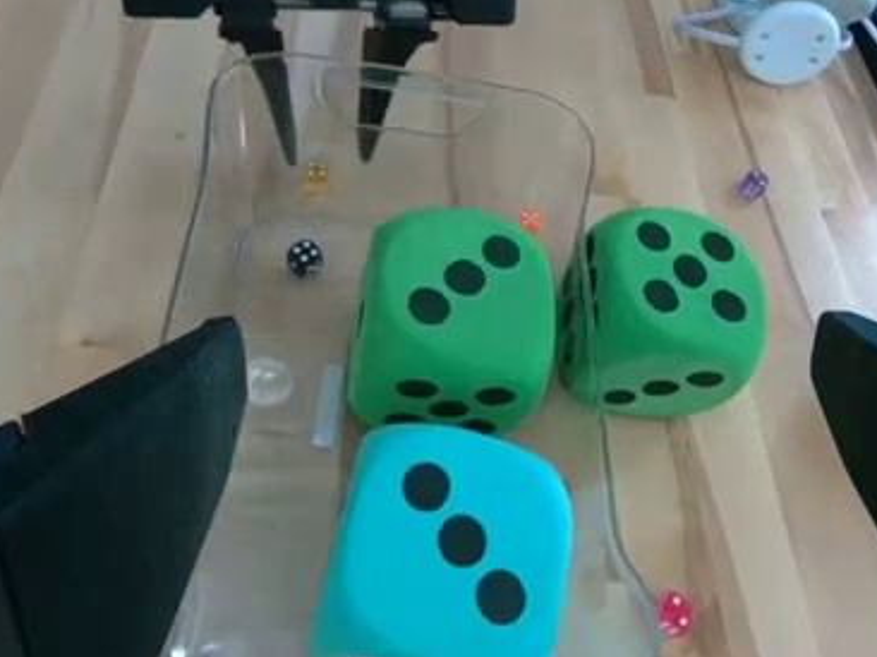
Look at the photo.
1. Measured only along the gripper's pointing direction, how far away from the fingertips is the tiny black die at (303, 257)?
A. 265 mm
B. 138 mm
A
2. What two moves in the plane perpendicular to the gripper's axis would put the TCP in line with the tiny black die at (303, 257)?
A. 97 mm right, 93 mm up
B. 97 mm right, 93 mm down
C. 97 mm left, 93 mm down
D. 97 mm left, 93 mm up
C
